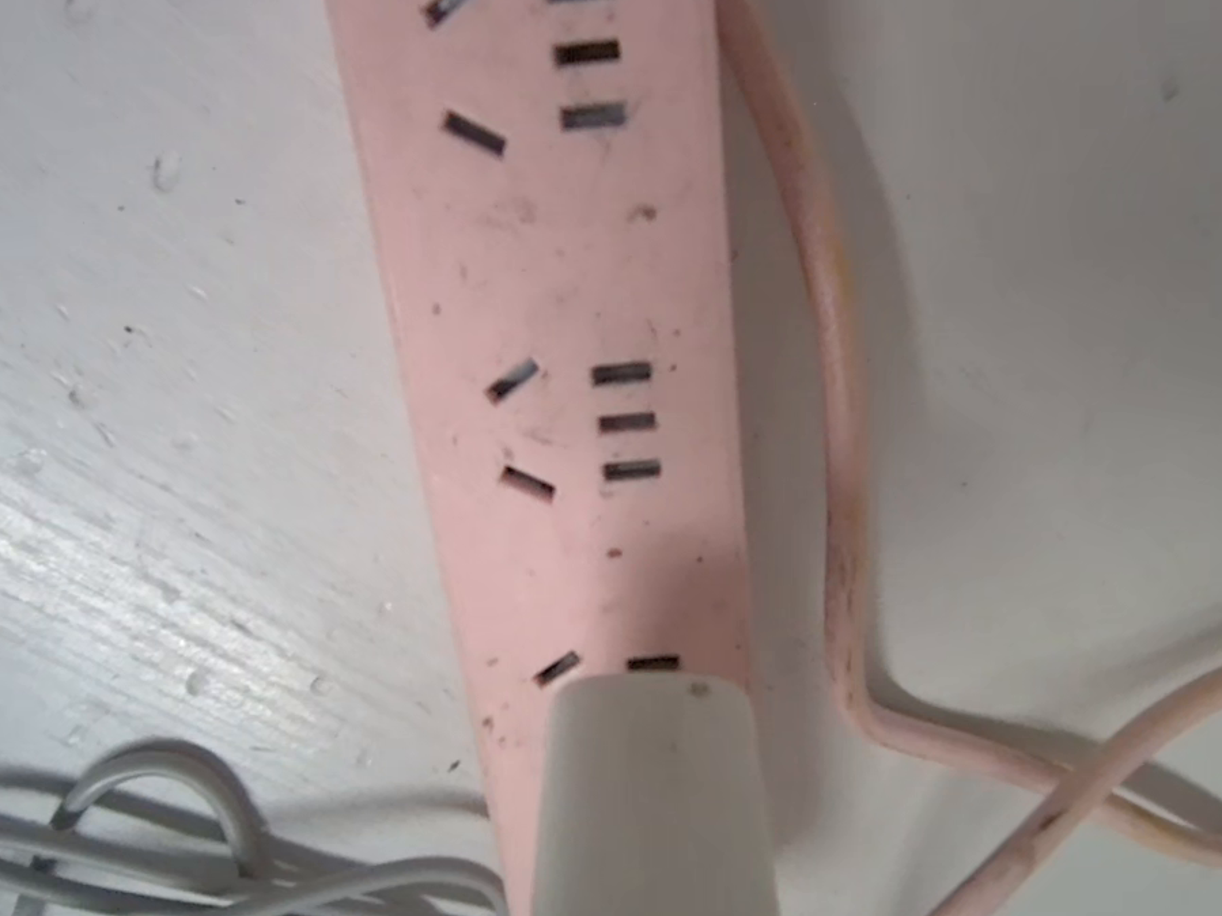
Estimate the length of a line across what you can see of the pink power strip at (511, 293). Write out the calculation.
Physical size ~ 4.3 cm
Opposite edges: (394, 316), (727, 252)
Size in the image = sqrt((727 - 394)**2 + (316 - 252)**2) = 339 px
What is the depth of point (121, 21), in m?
0.122
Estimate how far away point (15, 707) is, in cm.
15.4
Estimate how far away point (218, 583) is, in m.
0.153
